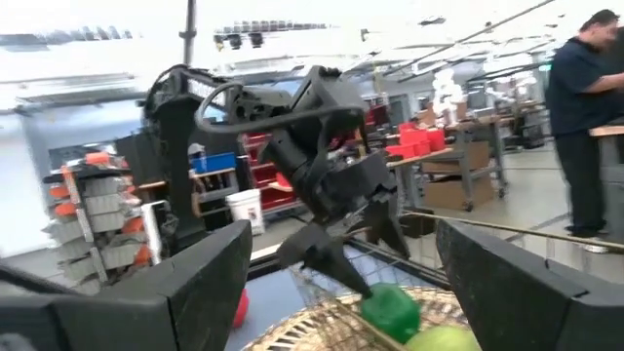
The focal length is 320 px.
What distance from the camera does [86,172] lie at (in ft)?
7.224

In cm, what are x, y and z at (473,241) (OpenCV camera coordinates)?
(4.3, 1.7, 8.5)

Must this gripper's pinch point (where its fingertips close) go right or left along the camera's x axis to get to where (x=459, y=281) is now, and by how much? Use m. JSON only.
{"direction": "right", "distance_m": 0.032}

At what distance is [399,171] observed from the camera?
343.7cm

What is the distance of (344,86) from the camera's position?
0.353m

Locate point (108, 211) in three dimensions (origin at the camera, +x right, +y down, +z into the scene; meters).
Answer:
(-1.466, 0.247, 2.252)

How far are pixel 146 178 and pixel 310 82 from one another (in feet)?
12.034

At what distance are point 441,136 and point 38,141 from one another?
5.127m

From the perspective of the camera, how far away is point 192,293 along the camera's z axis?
0.217ft

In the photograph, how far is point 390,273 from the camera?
0.567 metres

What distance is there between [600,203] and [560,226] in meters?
0.327

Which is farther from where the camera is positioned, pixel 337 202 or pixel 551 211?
pixel 551 211

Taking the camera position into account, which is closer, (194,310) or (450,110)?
(194,310)

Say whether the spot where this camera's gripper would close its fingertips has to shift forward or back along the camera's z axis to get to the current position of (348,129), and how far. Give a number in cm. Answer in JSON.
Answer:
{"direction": "forward", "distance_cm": 23.4}

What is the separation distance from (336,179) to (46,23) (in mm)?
3878

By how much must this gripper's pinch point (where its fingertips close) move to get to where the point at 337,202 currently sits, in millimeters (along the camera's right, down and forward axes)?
(17, 10, 242)

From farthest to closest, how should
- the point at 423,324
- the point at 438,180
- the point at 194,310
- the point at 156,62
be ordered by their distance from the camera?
1. the point at 156,62
2. the point at 438,180
3. the point at 423,324
4. the point at 194,310

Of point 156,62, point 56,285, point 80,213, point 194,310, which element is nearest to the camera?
point 194,310

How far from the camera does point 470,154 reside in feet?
11.024

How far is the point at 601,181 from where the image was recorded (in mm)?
2294

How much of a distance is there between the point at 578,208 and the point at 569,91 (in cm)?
92.6

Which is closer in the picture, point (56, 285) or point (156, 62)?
point (56, 285)

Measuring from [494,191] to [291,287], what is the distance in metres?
3.646

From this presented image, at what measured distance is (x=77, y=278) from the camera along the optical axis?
2.208 metres

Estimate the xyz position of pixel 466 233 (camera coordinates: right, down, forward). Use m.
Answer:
(0.044, 0.016, 0.090)

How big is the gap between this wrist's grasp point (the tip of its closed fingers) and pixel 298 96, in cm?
25.8

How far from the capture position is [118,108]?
4.594m
